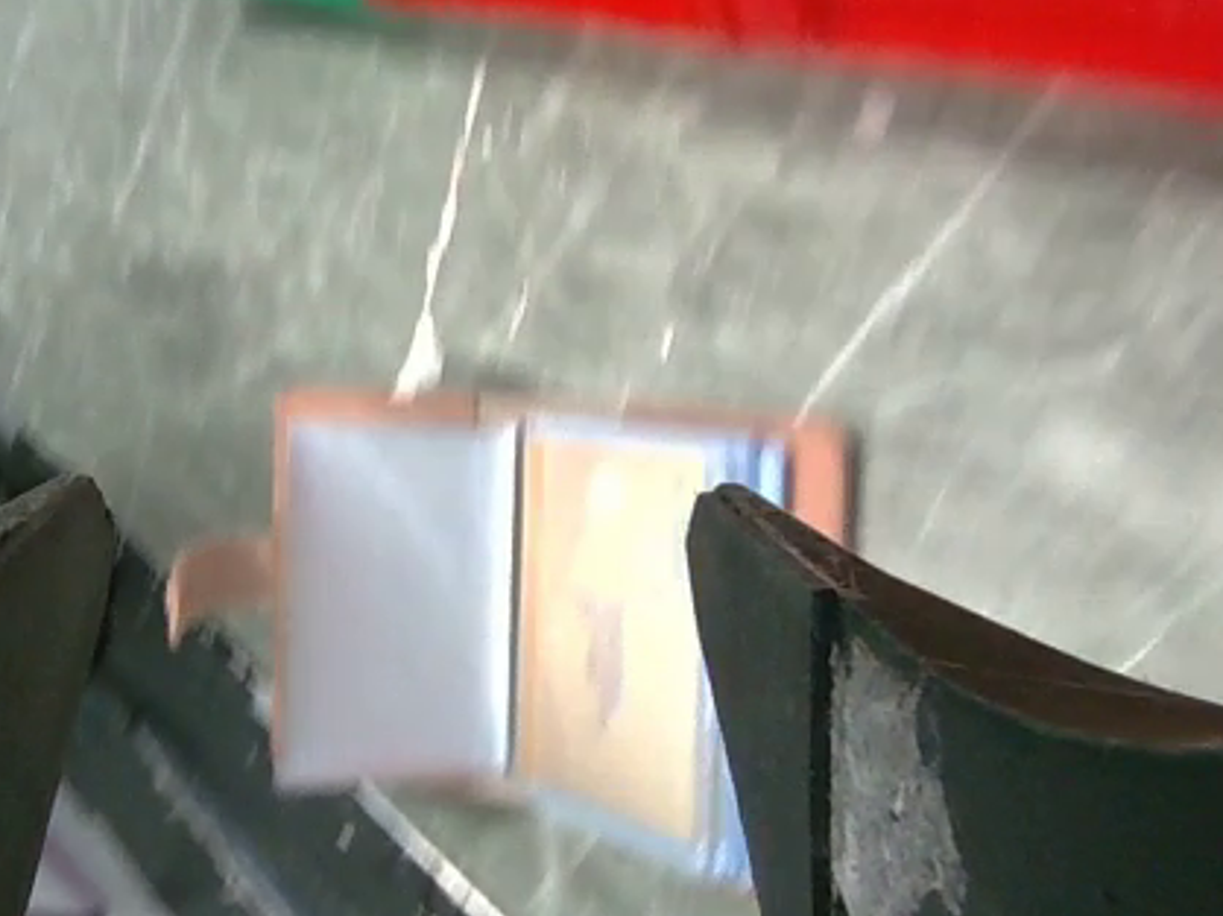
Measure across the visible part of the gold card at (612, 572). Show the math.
Actual span ≈ 8.9 cm
Endpoints: (608, 807), (615, 424)
Span in pixels = √((615 − 608)² + (807 − 424)²) = 383 px
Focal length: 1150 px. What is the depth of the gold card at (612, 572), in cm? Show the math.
Depth = focal length × actual span ÷ span in pixels = 1150 × 8.9 ÷ 383 = 26.7 cm
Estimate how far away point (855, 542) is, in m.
0.235
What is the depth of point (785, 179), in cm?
24.7
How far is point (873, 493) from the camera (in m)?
0.233
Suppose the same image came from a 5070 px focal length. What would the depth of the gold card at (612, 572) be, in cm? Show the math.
Depth = focal length × actual span ÷ span in pixels = 5070 × 8.9 ÷ 383 = 117.8 cm
